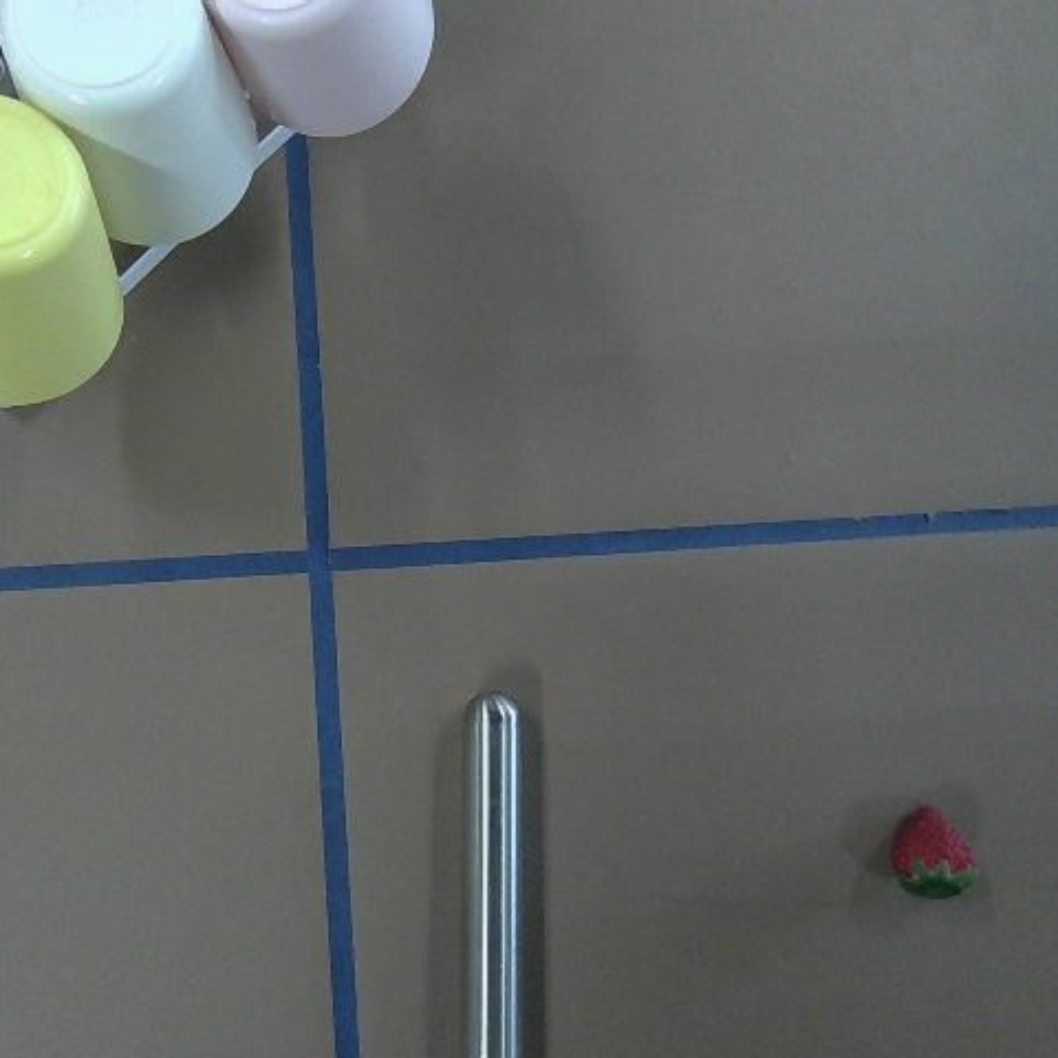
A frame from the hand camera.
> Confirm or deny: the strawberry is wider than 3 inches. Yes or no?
no
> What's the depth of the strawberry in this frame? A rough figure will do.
Roughly 16 inches from the viewpoint.
